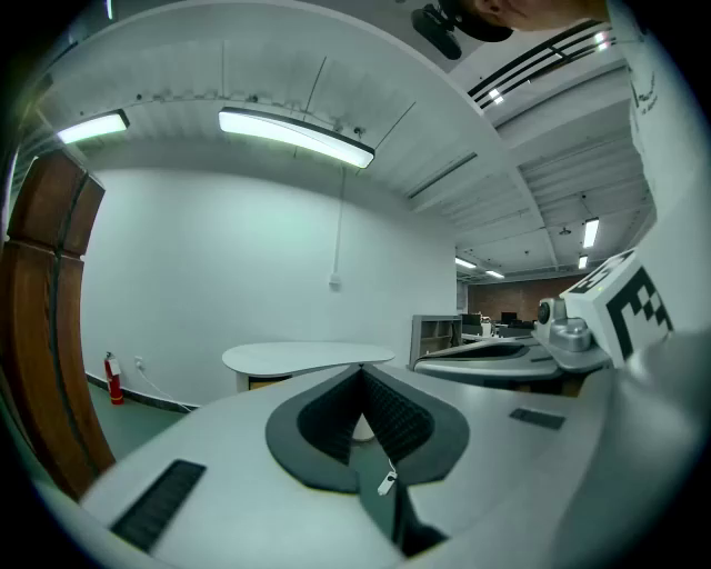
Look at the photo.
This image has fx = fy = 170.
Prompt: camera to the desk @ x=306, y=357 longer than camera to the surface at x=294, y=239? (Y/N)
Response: N

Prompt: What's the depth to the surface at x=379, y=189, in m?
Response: The surface at x=379, y=189 sits about 1.839 m away.

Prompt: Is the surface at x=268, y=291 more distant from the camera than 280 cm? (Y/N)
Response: N

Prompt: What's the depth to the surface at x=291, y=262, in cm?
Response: 136.8 cm.

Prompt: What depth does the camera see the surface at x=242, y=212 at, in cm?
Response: The depth is 120.9 cm.

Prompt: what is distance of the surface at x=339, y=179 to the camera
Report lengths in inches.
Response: Maybe 64.0 in.

